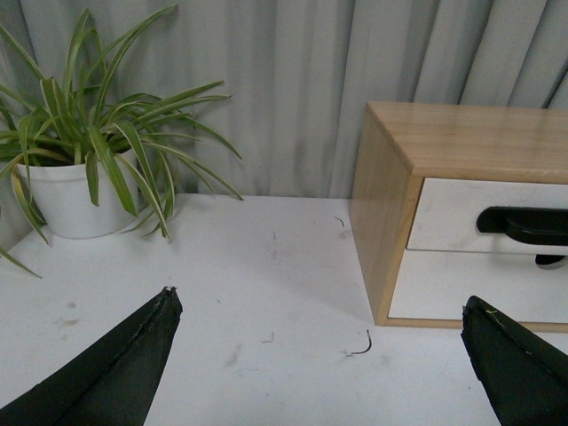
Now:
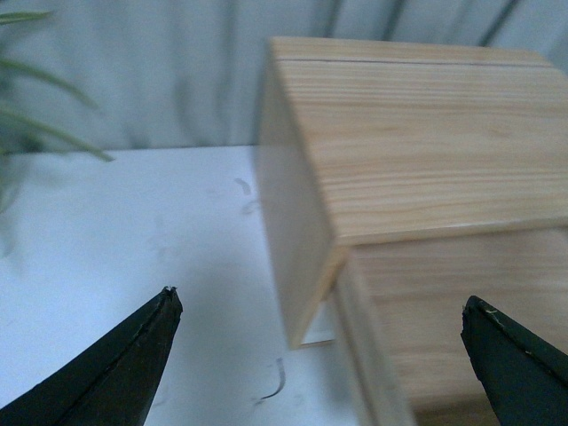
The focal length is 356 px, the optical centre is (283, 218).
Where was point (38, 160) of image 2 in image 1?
[194, 196]
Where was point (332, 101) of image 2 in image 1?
[410, 125]
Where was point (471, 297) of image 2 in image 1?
on the gripper
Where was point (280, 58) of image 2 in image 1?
[373, 108]
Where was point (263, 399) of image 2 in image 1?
[353, 354]
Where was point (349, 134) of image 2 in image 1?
[422, 135]
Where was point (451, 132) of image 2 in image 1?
[503, 139]
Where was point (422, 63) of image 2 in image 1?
[483, 115]
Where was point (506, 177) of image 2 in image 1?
[548, 157]
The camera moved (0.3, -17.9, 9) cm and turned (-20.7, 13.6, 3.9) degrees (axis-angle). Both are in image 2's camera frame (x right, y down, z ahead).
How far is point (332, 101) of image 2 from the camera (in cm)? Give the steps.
In image 1: (410, 125)
Lens distortion: small
With the camera's turn undone = (410, 125) rotated by (20.7, -13.6, -3.9) degrees = (322, -31)
Shift in y = -31 − 101 = -132 px
Pixels from centre = -31 − 218 = -249 px
Depth = (focal length × move down − pixels from centre × move ahead) / shift = (356 × (-17.9) − (-249) × 9) / (-132) = (-6372.4 − (-2241)) / (-132) = -4131.4 / (-132) = 31.3 cm
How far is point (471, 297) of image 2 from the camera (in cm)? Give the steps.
In image 1: it moves with the camera, so can't triangulate
Estimated depth ≈ 9.6 cm
